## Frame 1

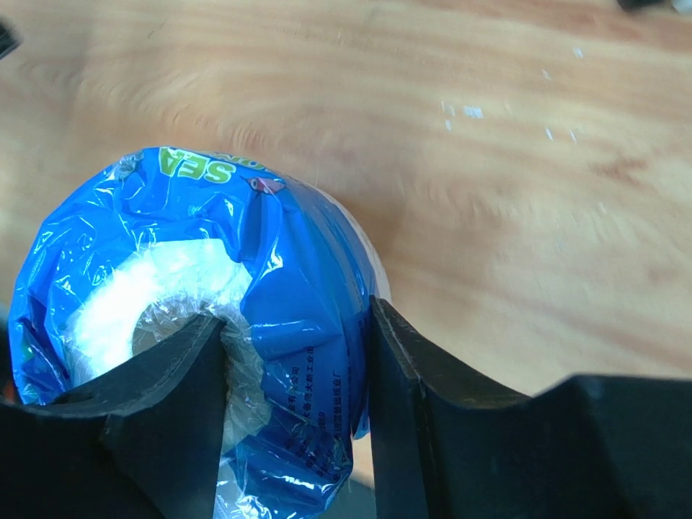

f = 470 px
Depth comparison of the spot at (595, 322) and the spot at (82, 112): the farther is the spot at (82, 112).
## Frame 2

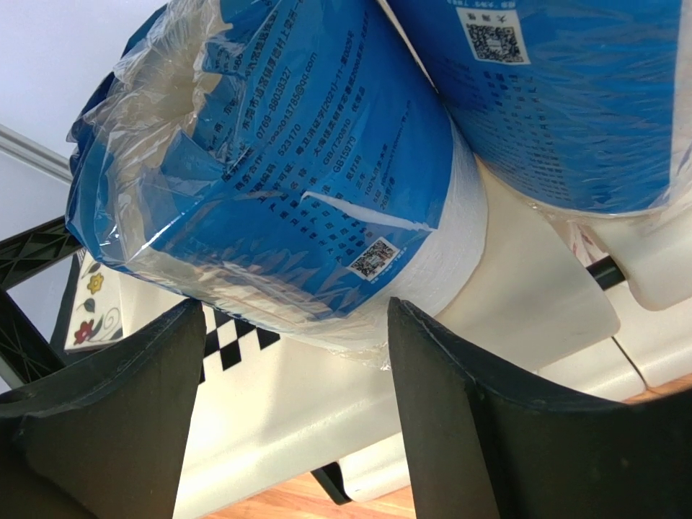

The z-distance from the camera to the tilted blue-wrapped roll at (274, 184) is 10.3 cm.
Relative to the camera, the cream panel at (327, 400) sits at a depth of 18.8 cm.
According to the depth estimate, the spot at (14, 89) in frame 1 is 30.2 cm from the camera.
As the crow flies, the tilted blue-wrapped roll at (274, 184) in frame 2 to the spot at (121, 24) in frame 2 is 51.7 cm.
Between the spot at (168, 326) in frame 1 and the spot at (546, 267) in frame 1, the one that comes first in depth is the spot at (168, 326) in frame 1.
